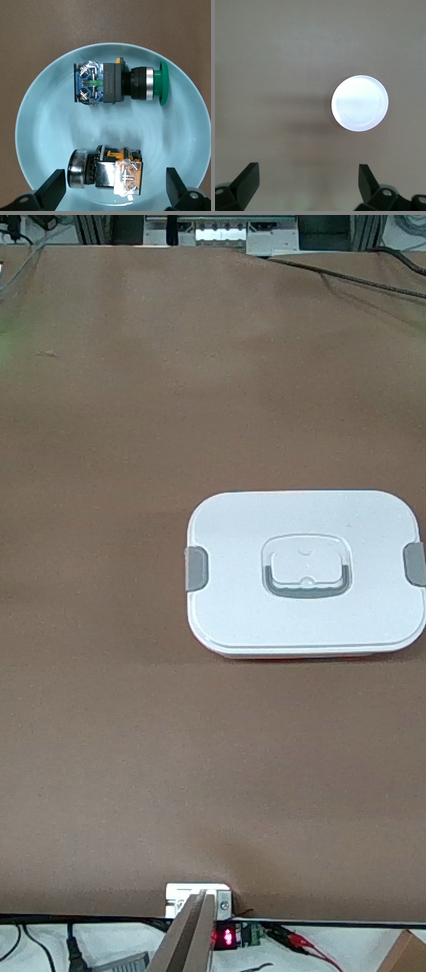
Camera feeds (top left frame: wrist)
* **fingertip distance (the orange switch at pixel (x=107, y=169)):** 0.7 inches
